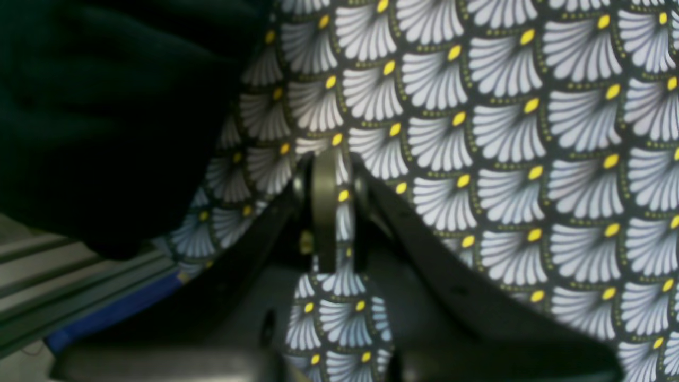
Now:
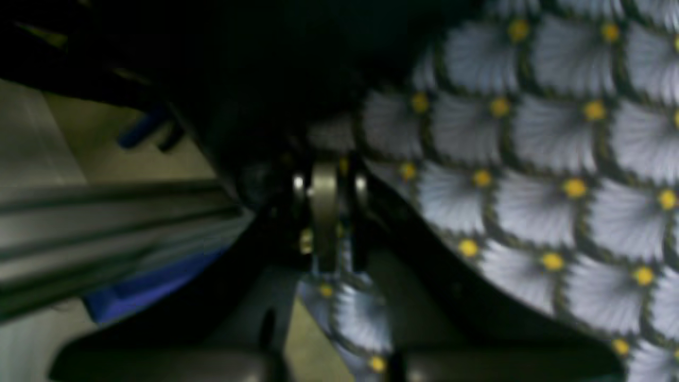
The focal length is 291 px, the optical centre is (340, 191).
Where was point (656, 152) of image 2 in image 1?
[373, 99]
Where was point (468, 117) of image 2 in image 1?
[260, 107]
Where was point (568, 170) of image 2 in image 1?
[328, 126]
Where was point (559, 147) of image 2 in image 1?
[318, 112]
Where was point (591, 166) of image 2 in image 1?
[340, 120]
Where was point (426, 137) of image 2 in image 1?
[238, 128]
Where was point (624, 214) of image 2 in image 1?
[369, 147]
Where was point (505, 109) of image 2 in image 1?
[279, 95]
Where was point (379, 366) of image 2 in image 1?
hidden
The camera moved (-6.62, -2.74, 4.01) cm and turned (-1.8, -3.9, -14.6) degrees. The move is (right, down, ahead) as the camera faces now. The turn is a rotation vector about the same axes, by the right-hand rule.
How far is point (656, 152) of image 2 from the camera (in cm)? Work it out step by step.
Same point in image 1: (373, 99)
Lens distortion: too large to triangulate
Estimated depth ≈ 9.1 cm
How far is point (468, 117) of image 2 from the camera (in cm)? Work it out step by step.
Same point in image 1: (260, 107)
Lens distortion: small
Corrected for the turn = (260, 107) rotated by (1.8, 3.9, 14.6) degrees = (305, 83)
Shift in x = 305 − 468 = -163 px
Pixels from centre = 305 − 340 = -35 px
Depth = (focal length × move right − pixels from centre × move ahead) ÷ shift = (291 × (-6.62) − (-35) × 4.01) ÷ (-163) = (-1926.42 − (-140.35)) ÷ (-163) = -1786.07 ÷ (-163) = 11.0 cm
